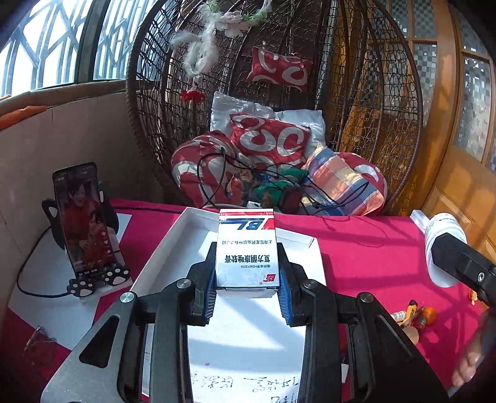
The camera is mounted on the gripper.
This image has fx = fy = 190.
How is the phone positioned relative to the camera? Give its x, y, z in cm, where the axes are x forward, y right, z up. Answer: (18.5, -21.8, -2.0)
